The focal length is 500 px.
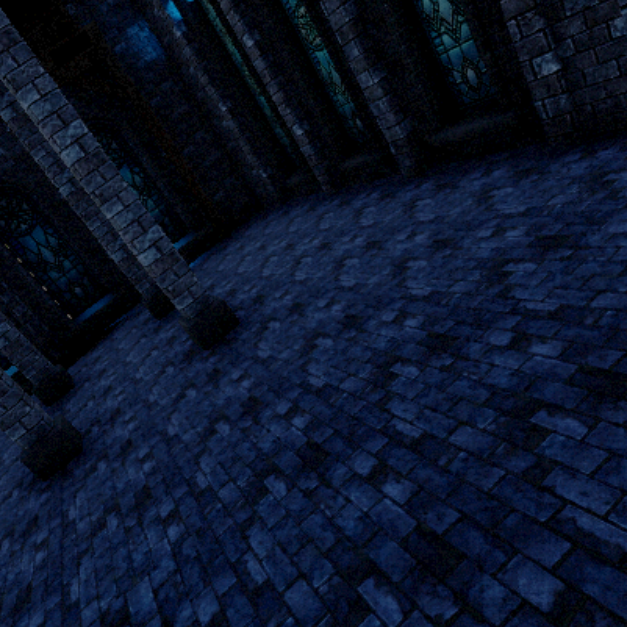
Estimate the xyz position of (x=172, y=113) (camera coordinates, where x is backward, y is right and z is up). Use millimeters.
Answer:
(-14547, -4044, 5575)

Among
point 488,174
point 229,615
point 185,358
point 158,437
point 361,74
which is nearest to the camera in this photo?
point 229,615

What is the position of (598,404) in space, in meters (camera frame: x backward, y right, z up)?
(-3.09, 1.68, -0.56)

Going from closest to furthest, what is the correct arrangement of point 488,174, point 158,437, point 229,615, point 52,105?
point 229,615 < point 158,437 < point 52,105 < point 488,174

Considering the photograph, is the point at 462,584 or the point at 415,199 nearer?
the point at 462,584

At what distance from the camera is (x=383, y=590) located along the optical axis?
2.70 metres

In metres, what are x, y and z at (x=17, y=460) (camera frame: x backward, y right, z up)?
(-8.37, -5.34, -2.66)

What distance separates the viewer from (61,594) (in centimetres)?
422

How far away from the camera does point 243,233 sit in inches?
566

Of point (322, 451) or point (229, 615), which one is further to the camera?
point (322, 451)

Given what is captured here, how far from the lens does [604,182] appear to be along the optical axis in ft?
17.8

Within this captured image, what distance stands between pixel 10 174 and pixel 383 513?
13.7 m

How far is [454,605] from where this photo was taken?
8.00 ft

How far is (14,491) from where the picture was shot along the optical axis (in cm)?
714

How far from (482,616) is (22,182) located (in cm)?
1416

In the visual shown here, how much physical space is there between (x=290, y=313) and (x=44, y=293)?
9472 millimetres

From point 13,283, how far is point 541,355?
13548 millimetres

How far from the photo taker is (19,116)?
9699mm

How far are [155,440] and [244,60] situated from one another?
909 centimetres

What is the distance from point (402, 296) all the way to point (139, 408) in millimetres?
4198

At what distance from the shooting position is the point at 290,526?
11.5 feet

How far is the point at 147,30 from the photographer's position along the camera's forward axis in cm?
1406

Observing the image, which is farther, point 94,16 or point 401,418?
point 94,16
